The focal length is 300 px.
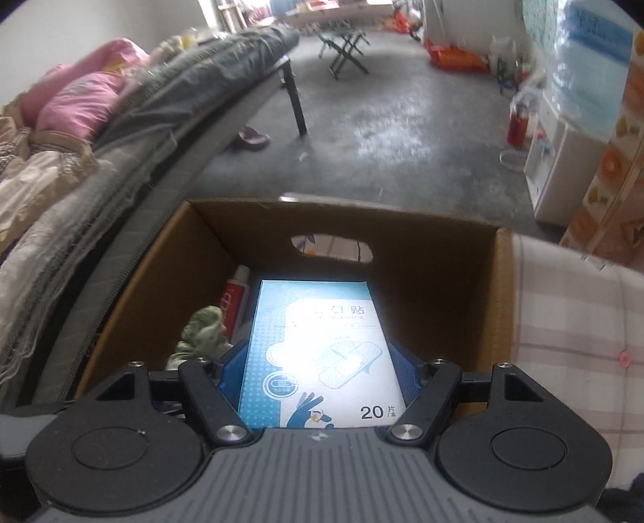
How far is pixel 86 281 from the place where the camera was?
487 millimetres

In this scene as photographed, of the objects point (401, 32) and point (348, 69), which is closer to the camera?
point (348, 69)

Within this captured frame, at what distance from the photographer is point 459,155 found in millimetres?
986

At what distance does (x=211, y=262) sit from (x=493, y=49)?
2120 mm

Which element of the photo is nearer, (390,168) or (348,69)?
(390,168)

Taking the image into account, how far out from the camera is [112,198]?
0.451 m

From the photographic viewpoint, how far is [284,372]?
0.116 meters

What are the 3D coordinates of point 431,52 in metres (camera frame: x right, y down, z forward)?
(0.739, -1.495, 1.515)

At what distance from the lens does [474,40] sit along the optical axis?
4.457 feet

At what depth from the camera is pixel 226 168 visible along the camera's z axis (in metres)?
1.206

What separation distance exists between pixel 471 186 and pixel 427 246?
2.773ft

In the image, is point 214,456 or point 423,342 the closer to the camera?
point 214,456

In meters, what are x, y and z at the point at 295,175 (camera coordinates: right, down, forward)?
(-0.098, -0.370, 1.079)

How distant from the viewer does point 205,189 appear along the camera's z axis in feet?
3.779

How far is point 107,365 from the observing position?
0.194 meters

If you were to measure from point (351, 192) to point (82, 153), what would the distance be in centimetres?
79.5

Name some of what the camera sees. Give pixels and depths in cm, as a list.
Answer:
- blue plaster box (322, 354): 12.3 cm

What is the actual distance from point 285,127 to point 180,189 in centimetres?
79.1
